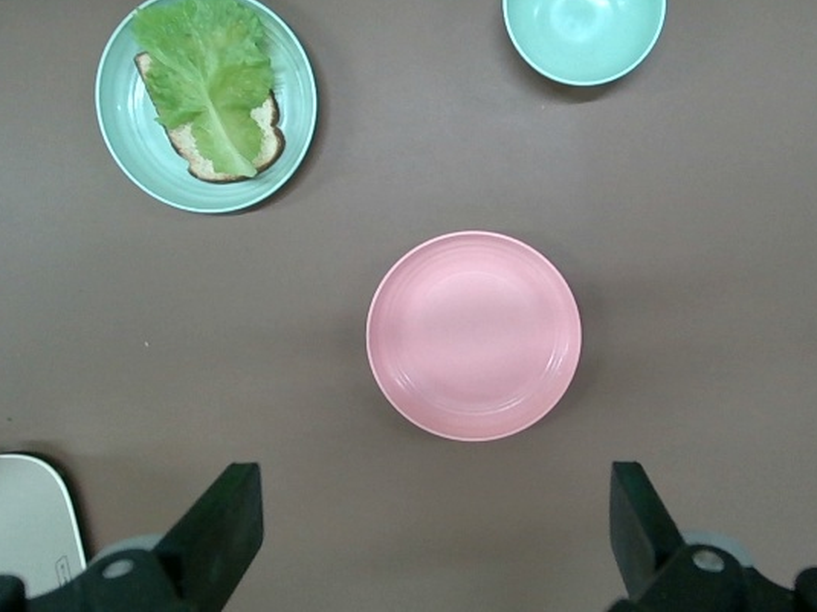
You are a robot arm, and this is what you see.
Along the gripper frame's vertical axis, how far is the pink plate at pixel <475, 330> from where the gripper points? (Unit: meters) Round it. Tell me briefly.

Move 0.05 meters down.

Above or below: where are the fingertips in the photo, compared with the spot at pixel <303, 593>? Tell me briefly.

In the photo, the fingertips are above the spot at pixel <303, 593>.

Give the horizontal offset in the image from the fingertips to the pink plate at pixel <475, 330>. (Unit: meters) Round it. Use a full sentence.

For the fingers to line up with the pink plate at pixel <475, 330>, the hand should shift 0.01 meters right.

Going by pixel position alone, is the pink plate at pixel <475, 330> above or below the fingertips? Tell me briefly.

The pink plate at pixel <475, 330> appears above the fingertips in the picture.

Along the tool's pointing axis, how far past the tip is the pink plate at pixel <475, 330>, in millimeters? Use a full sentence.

Moving straight along its axis, the tool tip reaches the level of the pink plate at pixel <475, 330> after 398 millimeters.

